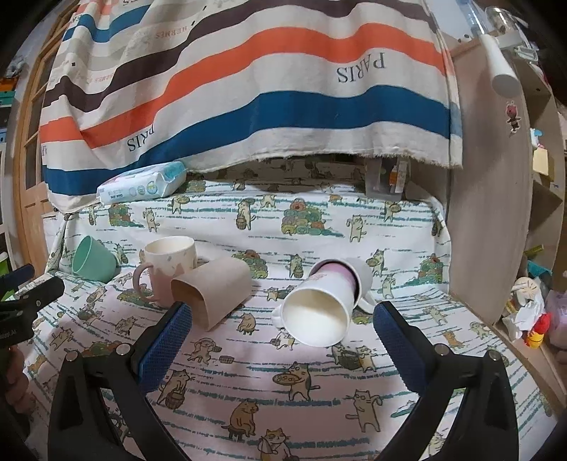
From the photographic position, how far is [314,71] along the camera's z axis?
287mm

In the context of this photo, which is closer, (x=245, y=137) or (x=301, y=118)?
(x=301, y=118)

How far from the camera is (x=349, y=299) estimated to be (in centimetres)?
22.5

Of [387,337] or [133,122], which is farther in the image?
[133,122]

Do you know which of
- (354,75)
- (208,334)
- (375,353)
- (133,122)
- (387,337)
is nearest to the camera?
(387,337)

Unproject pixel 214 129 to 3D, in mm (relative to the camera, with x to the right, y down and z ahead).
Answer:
(-132, -210, 366)

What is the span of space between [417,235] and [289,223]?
25.7 cm

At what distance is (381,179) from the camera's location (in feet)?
1.134

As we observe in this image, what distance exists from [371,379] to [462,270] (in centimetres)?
28.8

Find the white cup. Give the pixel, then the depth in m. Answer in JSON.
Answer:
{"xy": [320, 304], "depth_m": 0.257}

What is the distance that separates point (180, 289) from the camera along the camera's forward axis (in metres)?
0.253

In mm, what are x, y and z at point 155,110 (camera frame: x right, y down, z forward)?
(-298, -301, 377)

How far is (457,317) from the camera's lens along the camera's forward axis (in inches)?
9.80

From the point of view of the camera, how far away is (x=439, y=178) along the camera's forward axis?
0.363 meters

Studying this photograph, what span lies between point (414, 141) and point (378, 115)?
0.068 m

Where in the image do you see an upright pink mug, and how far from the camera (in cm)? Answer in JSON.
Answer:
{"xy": [166, 266], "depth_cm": 26.2}

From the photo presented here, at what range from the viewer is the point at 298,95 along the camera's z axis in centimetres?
29.0

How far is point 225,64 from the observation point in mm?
302

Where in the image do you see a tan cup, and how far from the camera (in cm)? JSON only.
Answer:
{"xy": [212, 287], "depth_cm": 24.7}

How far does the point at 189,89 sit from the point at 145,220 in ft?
0.931
